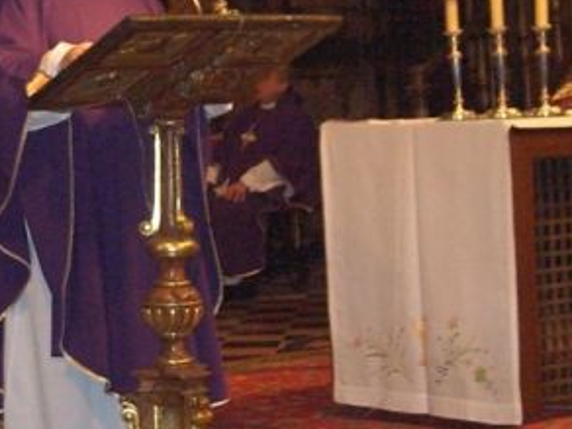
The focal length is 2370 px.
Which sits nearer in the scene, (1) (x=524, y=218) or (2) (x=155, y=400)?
(2) (x=155, y=400)

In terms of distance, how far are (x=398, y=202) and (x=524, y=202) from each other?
0.51 metres

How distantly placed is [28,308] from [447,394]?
195cm

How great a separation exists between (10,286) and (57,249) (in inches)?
7.9

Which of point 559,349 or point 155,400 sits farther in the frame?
point 559,349

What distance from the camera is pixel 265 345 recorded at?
11.2m

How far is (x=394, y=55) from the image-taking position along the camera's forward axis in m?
15.2

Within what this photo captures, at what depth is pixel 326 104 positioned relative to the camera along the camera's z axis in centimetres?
1513

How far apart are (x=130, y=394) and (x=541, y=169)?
8.47 feet

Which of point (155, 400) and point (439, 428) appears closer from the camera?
point (155, 400)

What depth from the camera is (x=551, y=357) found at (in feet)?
27.6

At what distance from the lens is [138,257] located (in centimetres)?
661

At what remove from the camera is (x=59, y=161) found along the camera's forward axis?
21.8 ft

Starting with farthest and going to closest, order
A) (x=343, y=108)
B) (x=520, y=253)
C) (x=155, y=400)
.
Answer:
(x=343, y=108)
(x=520, y=253)
(x=155, y=400)

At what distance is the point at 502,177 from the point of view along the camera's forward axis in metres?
7.98

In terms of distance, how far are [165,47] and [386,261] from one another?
2670 mm

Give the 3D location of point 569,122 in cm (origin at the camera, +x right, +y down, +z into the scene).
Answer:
(96, -31, 814)

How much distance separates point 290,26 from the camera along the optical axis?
6138mm

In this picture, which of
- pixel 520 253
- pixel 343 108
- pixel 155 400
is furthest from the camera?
pixel 343 108

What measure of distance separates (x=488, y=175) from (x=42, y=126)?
1957 mm

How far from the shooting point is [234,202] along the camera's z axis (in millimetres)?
13530

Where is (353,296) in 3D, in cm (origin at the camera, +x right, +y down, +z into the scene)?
(24, 30, 859)

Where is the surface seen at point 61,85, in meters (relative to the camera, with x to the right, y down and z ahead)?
(-0.57, -0.33, 5.98)
